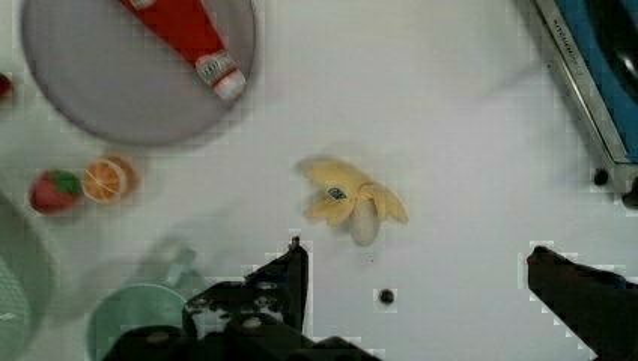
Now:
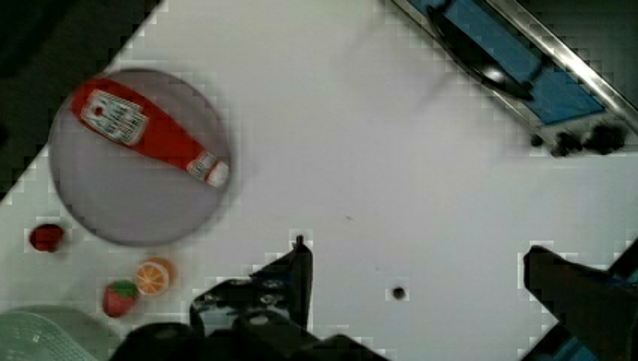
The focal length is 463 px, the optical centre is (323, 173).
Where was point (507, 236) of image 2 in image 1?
[466, 346]
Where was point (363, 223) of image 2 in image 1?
hidden
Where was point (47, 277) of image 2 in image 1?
out of view
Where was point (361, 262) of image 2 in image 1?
hidden
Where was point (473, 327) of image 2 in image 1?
out of view
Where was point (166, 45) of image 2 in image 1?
out of view
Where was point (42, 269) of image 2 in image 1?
out of view
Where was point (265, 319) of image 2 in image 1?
on the gripper
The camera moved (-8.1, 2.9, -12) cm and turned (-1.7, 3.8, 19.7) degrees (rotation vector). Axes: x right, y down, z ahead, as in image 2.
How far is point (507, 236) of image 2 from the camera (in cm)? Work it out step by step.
In image 1: (466, 346)
Lens distortion: small
Corrected for the turn = (466, 346) rotated by (1.7, -3.8, -19.7) degrees = (478, 276)
Disparity in y = 276 - 236 = 40 px
Pixels from centre = 276 - 173 = 103 px
Depth = (focal length * move down - pixels from centre * move ahead) / disparity = (463 * 2.9 - 103 * (-12)) / 40 = (1342.7 - (-1236)) / 40 = 2578.7 / 40 = 64.5 cm
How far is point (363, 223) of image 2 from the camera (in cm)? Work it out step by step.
In image 1: hidden, so can't triangulate
Depth by eye: about 64.1 cm
